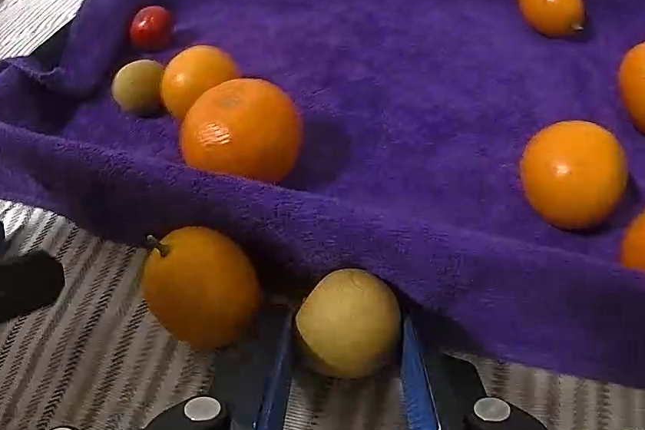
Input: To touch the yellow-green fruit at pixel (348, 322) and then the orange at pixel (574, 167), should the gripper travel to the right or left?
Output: right
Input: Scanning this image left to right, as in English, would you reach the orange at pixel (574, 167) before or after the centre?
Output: after
